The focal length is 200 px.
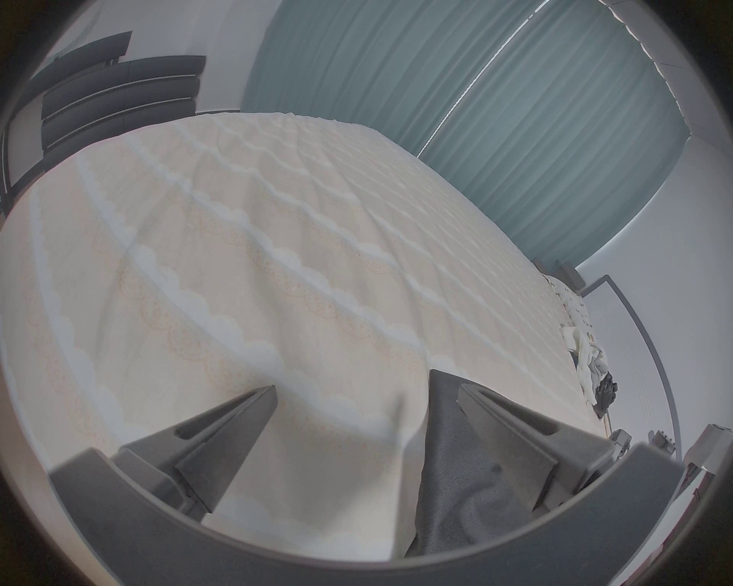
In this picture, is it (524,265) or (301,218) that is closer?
(301,218)

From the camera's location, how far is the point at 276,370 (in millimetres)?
101

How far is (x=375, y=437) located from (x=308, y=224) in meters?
0.18

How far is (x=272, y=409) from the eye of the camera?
0.280 ft

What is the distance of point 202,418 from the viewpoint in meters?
0.05

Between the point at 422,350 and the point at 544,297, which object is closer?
the point at 422,350

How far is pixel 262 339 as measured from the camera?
10.6 cm

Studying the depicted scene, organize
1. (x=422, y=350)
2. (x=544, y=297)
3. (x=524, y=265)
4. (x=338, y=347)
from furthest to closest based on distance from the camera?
(x=524, y=265) → (x=544, y=297) → (x=422, y=350) → (x=338, y=347)

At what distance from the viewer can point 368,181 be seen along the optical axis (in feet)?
1.10

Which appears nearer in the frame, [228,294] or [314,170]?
[228,294]

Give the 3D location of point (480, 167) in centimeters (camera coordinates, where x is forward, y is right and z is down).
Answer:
(111.9, 80.1, -88.0)

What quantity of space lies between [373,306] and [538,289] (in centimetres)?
92.7

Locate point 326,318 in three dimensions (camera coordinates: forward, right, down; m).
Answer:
(0.137, -0.028, 0.017)

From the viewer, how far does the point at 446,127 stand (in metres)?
1.02

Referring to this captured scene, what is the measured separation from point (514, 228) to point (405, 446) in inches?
69.90

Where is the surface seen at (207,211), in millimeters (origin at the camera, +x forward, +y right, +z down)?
(130, -131, -68)

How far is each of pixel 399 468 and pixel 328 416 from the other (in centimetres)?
5.9

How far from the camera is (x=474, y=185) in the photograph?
3.978 feet

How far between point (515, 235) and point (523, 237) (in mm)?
87

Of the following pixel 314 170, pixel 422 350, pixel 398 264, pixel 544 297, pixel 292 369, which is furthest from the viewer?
pixel 544 297

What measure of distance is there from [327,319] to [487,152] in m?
1.58

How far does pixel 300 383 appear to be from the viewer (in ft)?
0.34

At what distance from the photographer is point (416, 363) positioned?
15.3 centimetres
